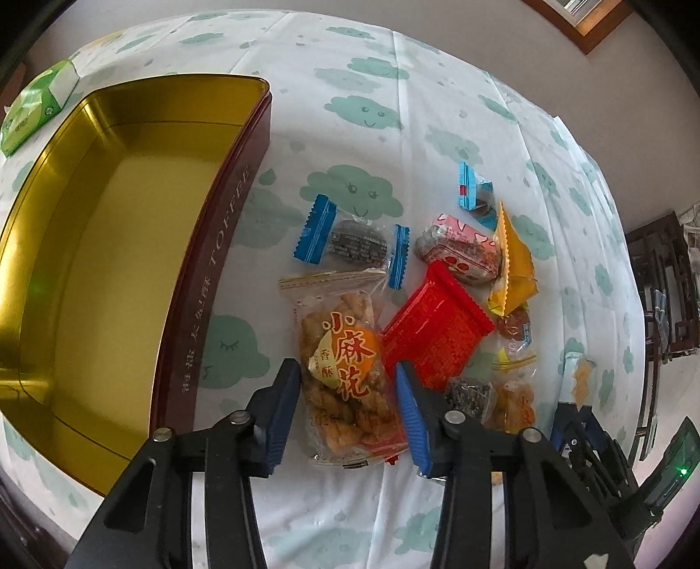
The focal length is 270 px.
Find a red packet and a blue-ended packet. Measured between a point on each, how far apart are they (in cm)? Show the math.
Red packet: pixel (433, 324), depth ≈ 14.9 cm
Blue-ended packet: pixel (355, 241), depth ≈ 14.4 cm
Offset across the image ≈ 6.4 cm
Depth offset = 14.9 − 14.4 = 0.5 cm
Distance = √(offset across the image² + depth offset²) = √(6.4² + 0.5²) = 6.4 cm
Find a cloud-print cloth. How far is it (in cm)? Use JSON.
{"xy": [394, 110], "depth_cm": 20.1}
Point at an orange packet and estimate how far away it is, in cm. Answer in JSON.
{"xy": [514, 267], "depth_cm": 13.9}
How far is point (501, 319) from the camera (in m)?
0.163
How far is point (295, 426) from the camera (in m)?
0.131
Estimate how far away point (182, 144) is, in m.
0.146
